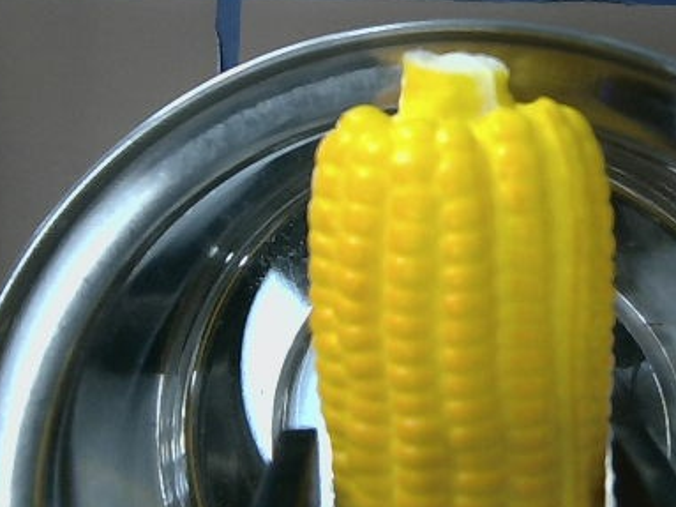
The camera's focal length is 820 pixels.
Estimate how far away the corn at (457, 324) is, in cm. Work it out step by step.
True size ≈ 5.5 cm
Opposite edges: (311, 324), (611, 324)
Size in pixels = 611 - 311 = 300 px
Depth = focal length × true size / size in pixels = 820 × 5.5 / 300 = 15.0 cm
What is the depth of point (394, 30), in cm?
17.7
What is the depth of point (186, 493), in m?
0.25
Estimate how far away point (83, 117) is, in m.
0.33
